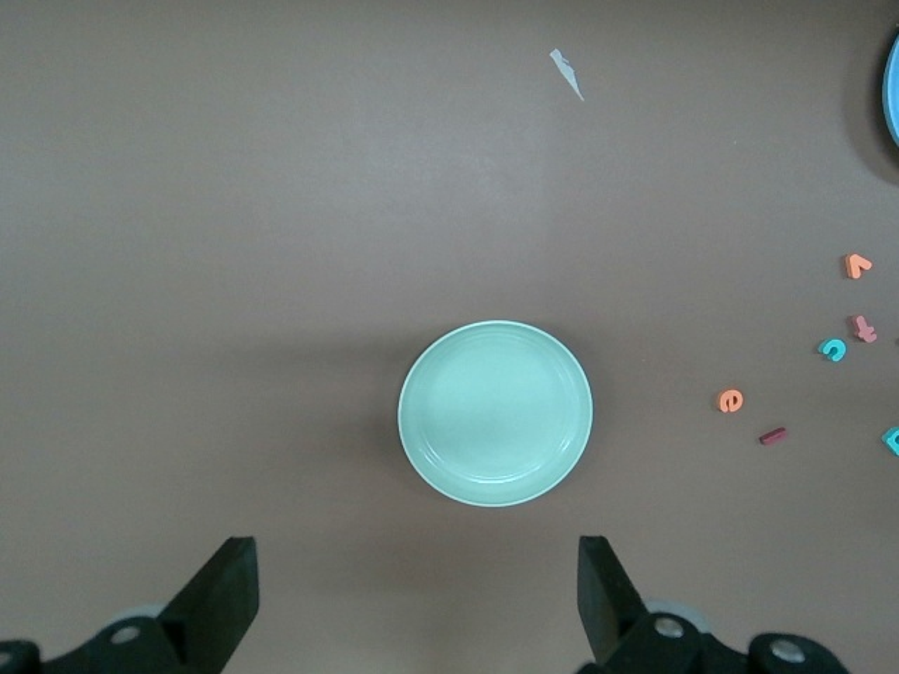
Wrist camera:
the green plate at column 495, row 413 L/R: right
end effector to the green plate at column 495, row 413 axial (inches): 15.9
